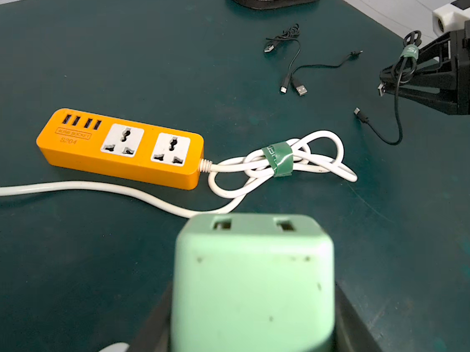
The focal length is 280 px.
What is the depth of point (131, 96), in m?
0.356
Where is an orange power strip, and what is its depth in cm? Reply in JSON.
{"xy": [82, 141], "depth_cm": 27.3}
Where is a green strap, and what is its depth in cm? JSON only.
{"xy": [277, 151], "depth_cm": 30.8}
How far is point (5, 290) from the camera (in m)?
0.225
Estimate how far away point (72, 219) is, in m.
0.263
